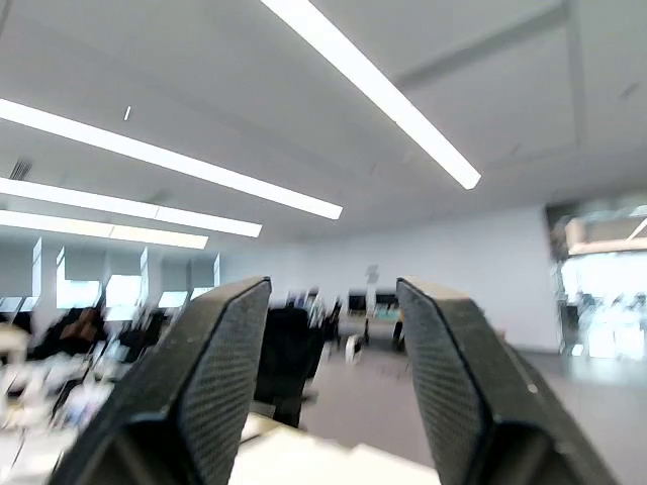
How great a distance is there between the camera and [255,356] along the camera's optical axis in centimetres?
8.6

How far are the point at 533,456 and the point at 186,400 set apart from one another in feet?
0.191

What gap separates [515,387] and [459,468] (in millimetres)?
21

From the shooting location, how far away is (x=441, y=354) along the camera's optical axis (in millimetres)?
65

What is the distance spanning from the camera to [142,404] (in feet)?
0.176

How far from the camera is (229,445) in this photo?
0.071 meters

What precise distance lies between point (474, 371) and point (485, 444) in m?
0.011

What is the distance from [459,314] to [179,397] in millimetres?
58

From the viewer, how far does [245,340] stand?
7.9 cm

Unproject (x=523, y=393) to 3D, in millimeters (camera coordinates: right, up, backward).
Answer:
(31, -21, -50)

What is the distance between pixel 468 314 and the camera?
0.066 meters

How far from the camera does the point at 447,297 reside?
7.1 centimetres

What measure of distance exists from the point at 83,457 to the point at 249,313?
0.140 ft

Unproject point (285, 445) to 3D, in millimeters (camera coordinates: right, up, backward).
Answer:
(-115, -473, -803)

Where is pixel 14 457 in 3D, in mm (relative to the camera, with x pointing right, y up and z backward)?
(-759, -465, -710)

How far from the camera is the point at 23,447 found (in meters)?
0.758

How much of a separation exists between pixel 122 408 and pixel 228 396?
0.023 metres

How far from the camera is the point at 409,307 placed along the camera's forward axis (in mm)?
84
